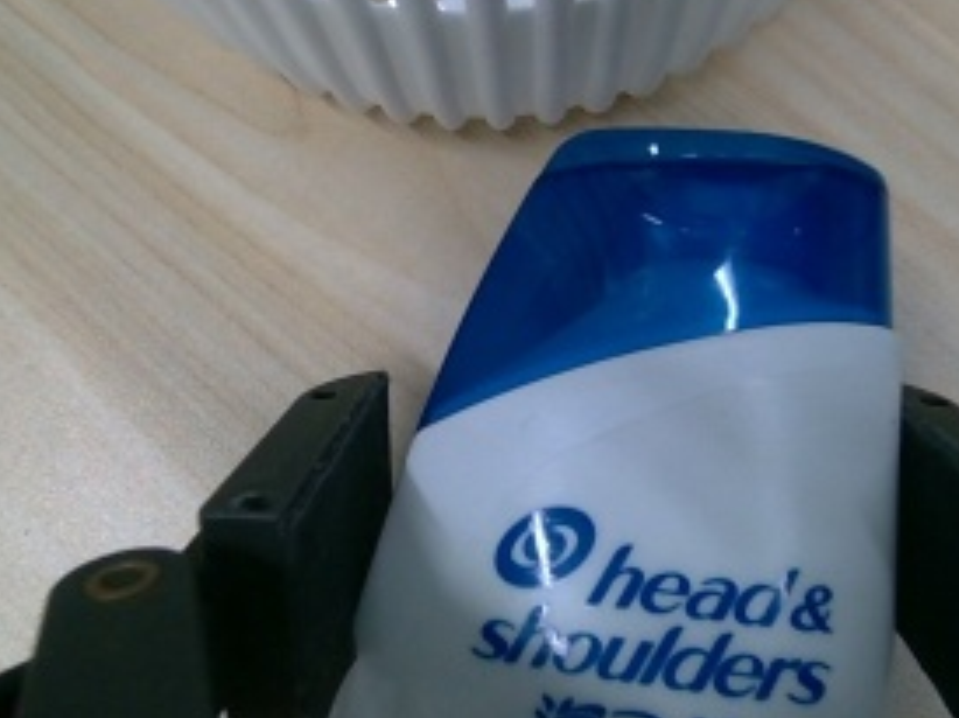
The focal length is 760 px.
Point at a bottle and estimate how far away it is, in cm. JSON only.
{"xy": [628, 611], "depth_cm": 6.5}
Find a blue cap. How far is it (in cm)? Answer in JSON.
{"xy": [687, 236], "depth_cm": 7.5}
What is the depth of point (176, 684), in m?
0.051
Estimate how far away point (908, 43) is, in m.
0.123
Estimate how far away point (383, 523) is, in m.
0.086
